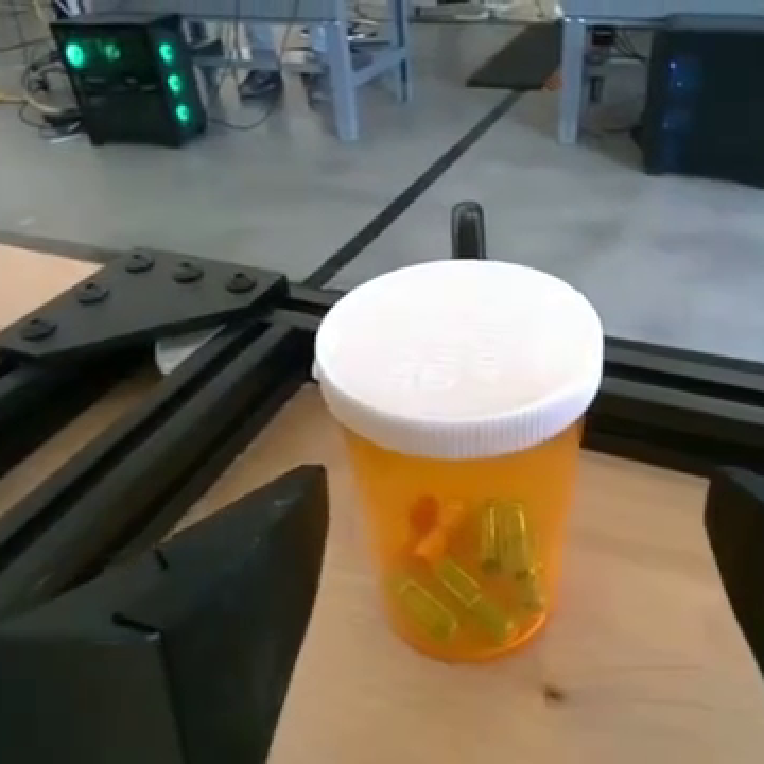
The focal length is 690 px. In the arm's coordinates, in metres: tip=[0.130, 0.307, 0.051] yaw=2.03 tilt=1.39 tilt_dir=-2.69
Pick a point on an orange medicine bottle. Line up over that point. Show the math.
Orange medicine bottle: pixel (459, 489)
Spot straight below the gripper: (513, 507)
Error right in the picture: about -0.008 m
Error up in the picture: about -0.006 m (measured parallel to the ground, though from here the point appears above the landing spot)
Picture right, in the arm's axes = (cos(yaw), sin(yaw)) = (cos(2.03), sin(2.03)) = (-0.443, 0.896)
Picture up, in the arm's axes = (-sin(yaw), cos(yaw)) = (-0.896, -0.443)
Move = error right * picture right + error up * picture up = -0.008 * (-0.443, 0.896) + (-0.006) * (-0.896, -0.443) = (0.009, -0.005) m
Goal = tip + move = (0.130, 0.307) + (0.009, -0.005) = (0.139, 0.302) m
Length of the move = sqrt(0.009^2 + (-0.005)^2) = 0.010 m
Lined up to begin with (within 0.02 m)? 0.010 < 0.02, so yes
